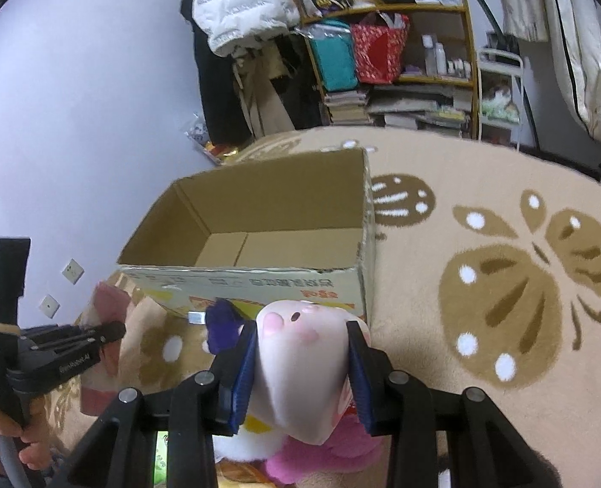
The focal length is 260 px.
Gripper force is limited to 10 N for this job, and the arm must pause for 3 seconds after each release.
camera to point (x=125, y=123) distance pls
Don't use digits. Eighty-eight centimetres.
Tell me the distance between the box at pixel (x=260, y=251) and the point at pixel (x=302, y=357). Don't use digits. Twenty-four centimetres.
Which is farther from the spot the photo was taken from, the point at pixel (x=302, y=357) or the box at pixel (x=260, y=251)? The box.
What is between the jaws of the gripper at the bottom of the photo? A pale pink and white soft toy
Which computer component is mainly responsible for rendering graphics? The GPU
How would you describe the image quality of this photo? Evenly lit but somewhat soft and grainy
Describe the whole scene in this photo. An open, empty-looking cardboard box sits on a beige blanket with brown floral patterns, with a gripper and several colorful soft items in front of it. A second gripper and part of a hand are visible at the left. In the background are hanging clothes, a shelf with bags and bottles, and a small white rack.
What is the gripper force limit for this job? The gripper force limit is 10 N.
